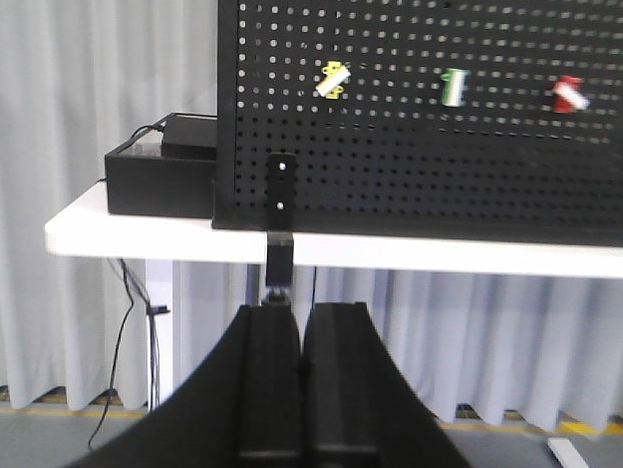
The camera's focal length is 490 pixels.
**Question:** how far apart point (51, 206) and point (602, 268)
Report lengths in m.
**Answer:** about 1.19m

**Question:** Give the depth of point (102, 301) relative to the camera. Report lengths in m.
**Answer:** about 1.37m

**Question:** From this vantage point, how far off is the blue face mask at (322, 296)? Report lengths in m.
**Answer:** blue face mask not found

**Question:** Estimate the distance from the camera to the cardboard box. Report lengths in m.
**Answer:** no cardboard box in view

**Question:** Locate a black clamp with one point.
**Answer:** (281, 234)

